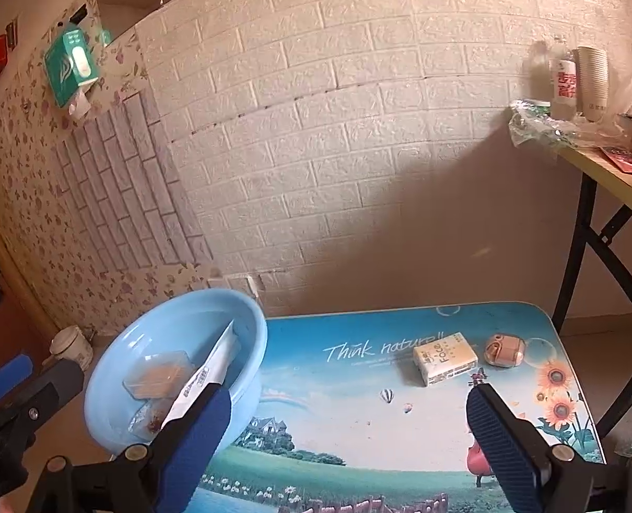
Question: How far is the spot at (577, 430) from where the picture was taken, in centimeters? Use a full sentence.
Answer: From the viewpoint of this photo, the spot at (577, 430) is 20.1 centimeters away.

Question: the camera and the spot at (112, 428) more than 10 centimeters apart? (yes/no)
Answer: Yes

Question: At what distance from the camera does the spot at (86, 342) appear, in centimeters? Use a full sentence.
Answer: The camera is separated from the spot at (86, 342) by 143.7 centimeters.

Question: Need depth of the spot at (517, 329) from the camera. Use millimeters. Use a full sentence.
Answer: The distance between the lens and the spot at (517, 329) is 343 millimeters.

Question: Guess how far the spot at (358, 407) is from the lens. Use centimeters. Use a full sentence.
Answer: Relative to the camera, the spot at (358, 407) sits at a depth of 31.4 centimeters.

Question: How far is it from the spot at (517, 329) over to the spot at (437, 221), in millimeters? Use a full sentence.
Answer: distance from the spot at (517, 329) to the spot at (437, 221) is roughly 478 millimeters

